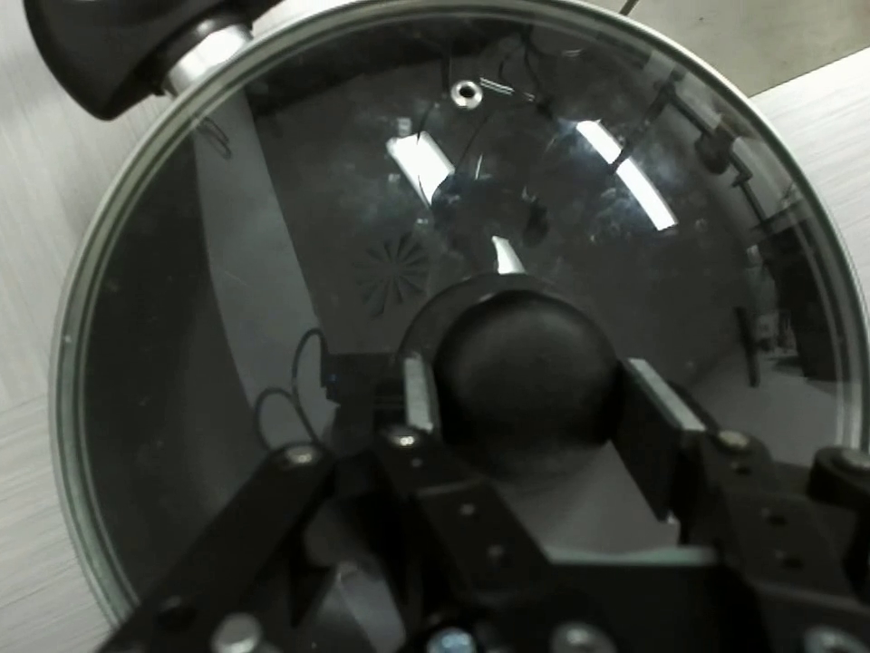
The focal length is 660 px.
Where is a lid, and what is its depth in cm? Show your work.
Position in the image: (432, 143)
Opposite edges: (57, 350), (807, 182)
Size in pixels = sqrt((807 - 57)**2 + (350 - 182)**2) = 769 px
True size ~ 23.7 cm
Depth = focal length * true size / size in pixels = 660 * 23.7 / 769 = 20.3 cm
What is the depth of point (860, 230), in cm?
34.3
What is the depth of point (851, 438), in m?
0.215
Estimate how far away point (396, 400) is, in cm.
15.0
